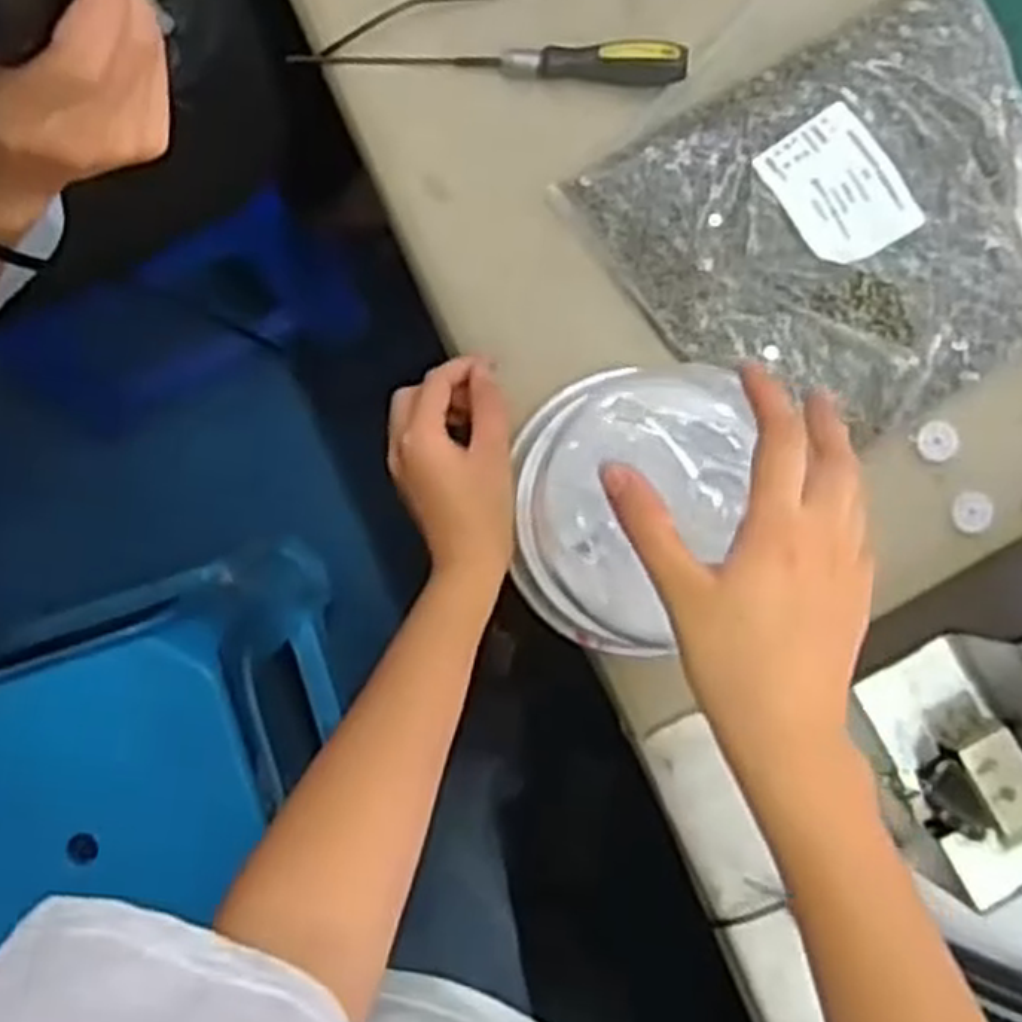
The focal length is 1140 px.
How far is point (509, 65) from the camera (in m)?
0.608
